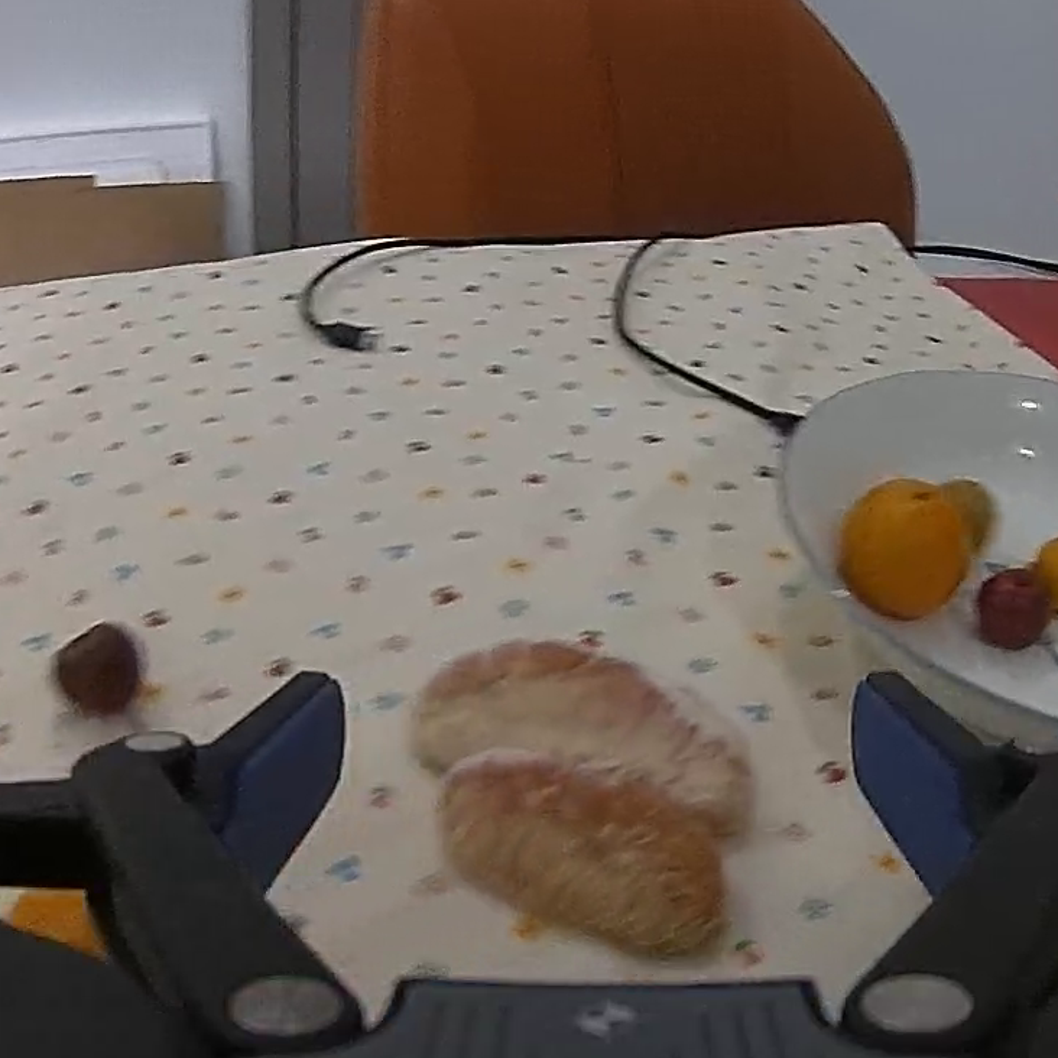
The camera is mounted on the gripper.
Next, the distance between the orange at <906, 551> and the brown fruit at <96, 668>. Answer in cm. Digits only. 22.5
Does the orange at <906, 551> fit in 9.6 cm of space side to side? yep
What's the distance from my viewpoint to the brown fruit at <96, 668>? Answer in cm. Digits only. 25.0
